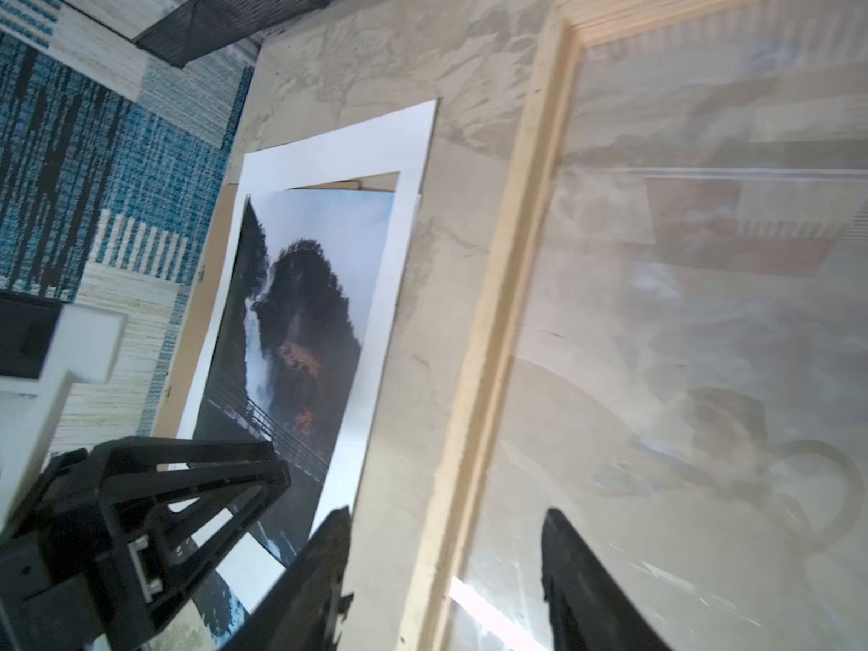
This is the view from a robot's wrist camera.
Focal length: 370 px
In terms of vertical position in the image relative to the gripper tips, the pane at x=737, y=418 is further up.
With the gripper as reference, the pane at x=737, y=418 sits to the right.
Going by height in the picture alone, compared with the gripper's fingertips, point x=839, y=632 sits lower.
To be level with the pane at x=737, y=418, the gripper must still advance 54 millimeters.
